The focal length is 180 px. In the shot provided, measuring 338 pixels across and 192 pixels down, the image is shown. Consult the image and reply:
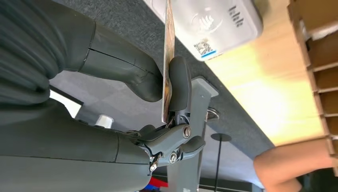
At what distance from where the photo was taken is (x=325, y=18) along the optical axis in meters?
0.122

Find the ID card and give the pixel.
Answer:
(168, 60)

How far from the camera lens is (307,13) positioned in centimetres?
13.0
